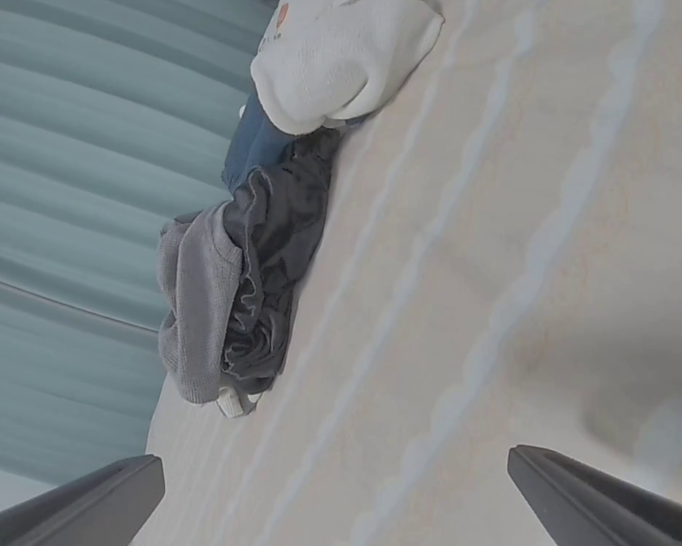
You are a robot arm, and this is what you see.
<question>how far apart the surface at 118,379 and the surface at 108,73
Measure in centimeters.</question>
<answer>It's about 151.5 centimeters.</answer>
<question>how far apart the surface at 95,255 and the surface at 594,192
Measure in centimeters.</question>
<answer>It's about 183.1 centimeters.</answer>
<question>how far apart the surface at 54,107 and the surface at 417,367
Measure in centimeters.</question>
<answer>It's about 168.9 centimeters.</answer>
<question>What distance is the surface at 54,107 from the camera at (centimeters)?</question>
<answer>Approximately 119.1 centimeters.</answer>
